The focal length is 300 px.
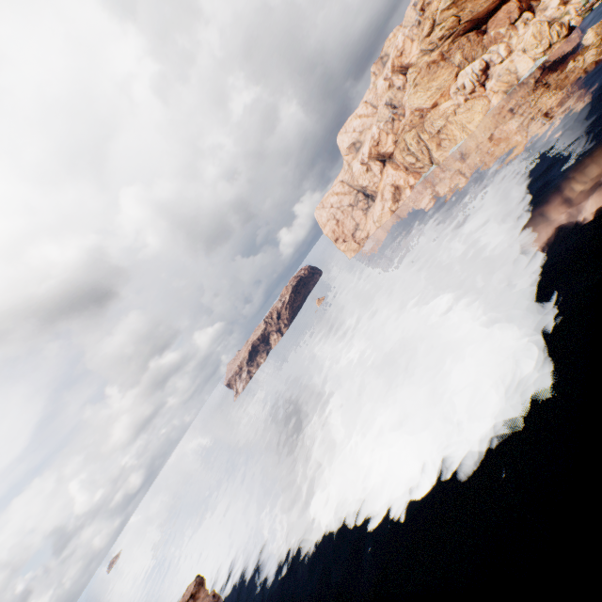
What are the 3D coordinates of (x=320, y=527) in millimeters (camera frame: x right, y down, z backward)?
(2795, 32787, -43625)

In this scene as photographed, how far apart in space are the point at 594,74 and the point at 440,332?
55296mm

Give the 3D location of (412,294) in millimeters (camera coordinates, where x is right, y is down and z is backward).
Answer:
(23526, -1290, -63531)

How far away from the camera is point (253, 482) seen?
255 ft

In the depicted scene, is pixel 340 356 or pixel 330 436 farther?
pixel 340 356

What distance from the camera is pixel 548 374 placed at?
28.3m

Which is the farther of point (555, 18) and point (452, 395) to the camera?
point (555, 18)

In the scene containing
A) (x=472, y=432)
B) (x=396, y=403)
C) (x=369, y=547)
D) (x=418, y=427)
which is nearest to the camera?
(x=472, y=432)

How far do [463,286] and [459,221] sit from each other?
23282 mm

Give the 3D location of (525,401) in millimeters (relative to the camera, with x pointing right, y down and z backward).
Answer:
(21404, 9558, -28719)

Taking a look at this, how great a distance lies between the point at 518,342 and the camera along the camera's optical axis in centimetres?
3334

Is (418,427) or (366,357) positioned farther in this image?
(366,357)

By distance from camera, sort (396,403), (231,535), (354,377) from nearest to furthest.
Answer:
(396,403) < (354,377) < (231,535)

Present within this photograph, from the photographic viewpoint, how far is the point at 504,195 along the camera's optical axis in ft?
182

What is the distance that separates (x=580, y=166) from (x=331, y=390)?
5801 cm

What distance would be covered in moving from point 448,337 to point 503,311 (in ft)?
28.2

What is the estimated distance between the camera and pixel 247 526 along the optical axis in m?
64.7

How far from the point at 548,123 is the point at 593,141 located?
18.8 m

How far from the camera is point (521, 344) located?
32.9 metres

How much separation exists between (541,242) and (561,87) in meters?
47.6

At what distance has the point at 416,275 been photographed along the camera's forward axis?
67938 mm

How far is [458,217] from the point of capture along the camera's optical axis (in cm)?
6694

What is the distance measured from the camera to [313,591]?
3731cm
